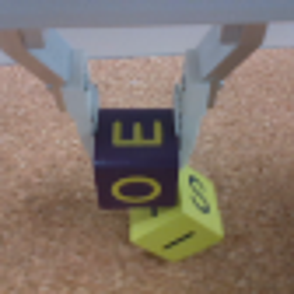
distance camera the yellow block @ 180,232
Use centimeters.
18.2 cm

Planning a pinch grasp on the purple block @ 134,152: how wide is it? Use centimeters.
3.6 cm

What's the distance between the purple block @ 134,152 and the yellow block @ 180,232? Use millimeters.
49 mm

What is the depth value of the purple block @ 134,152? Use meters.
0.164 m

